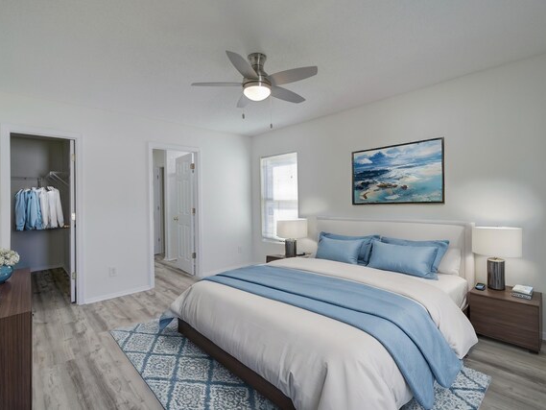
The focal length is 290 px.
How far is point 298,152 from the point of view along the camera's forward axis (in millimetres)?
4639

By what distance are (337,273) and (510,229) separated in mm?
1518

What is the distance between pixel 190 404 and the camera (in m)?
1.87

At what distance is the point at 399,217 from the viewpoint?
349 cm

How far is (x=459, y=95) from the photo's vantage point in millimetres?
3002

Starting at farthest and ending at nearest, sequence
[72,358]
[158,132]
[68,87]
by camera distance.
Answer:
[158,132] > [68,87] > [72,358]

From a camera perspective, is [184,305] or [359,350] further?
[184,305]

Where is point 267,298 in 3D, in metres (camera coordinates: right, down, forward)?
(-0.04, 0.70, 2.17)

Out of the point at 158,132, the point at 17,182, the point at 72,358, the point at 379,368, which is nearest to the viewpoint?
the point at 379,368

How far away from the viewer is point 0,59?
2.48 metres

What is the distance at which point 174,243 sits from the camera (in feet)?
20.1

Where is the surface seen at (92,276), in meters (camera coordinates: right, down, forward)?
(-2.35, 0.93, 3.75)

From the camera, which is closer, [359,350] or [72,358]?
[359,350]

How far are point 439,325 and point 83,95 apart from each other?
4.15 m

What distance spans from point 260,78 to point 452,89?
2146 mm

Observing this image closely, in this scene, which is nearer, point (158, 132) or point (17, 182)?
point (158, 132)

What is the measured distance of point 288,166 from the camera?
16.0ft

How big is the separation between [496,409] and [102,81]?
163 inches

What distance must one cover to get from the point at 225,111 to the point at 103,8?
2136mm

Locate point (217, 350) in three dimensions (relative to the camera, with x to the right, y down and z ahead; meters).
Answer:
(-0.44, 1.14, 2.27)

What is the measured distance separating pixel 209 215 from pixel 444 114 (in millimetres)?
3648

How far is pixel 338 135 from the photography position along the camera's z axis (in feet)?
13.5

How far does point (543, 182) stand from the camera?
2.54 metres
